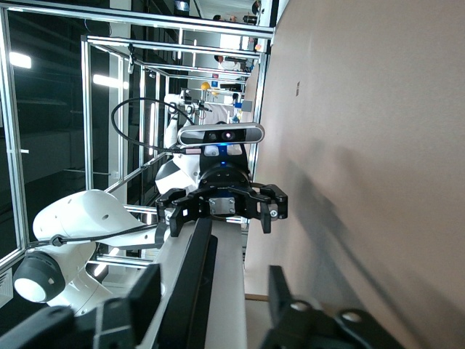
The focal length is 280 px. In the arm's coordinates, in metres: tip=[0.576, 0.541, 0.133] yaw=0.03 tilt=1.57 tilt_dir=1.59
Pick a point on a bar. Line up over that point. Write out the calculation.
Bar: at (192, 283)
Spot straight below the gripper: (440, 297)
Gap right in the image: about -0.011 m
Gap up in the image: about 0.010 m
Image right, in the arm's axes = (cos(yaw), sin(yaw)) = (cos(0.03), sin(0.03)) = (1.000, 0.030)
Image up, in the arm's axes = (-sin(yaw), cos(yaw)) = (-0.030, 1.000)
Move = gap right * image right + gap up * image up = -0.011 * (1.000, 0.030) + 0.010 * (-0.030, 1.000) = (-0.011, 0.010) m
Target = tip + move = (0.576, 0.541) + (-0.011, 0.010) = (0.565, 0.551) m
Length of the move = sqrt((-0.011)^2 + 0.010^2) = 0.015 m
Lined up to begin with (within 0.02 m)? 0.015 < 0.02, so yes
